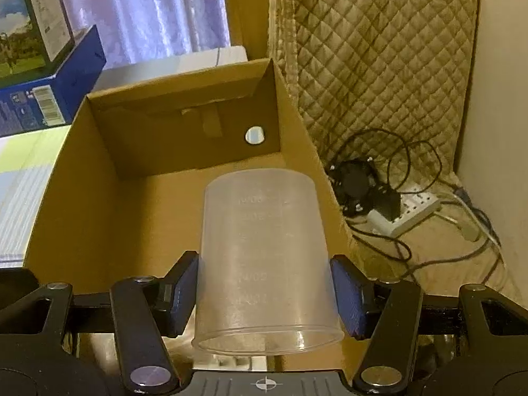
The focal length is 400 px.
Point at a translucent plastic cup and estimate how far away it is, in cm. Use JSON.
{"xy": [264, 296], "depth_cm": 11.8}
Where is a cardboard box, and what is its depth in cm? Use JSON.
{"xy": [141, 154], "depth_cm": 45.6}
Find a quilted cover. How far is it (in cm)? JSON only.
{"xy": [372, 23], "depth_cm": 67.5}
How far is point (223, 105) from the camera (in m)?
0.433
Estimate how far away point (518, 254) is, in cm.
65.6
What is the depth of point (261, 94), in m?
0.431
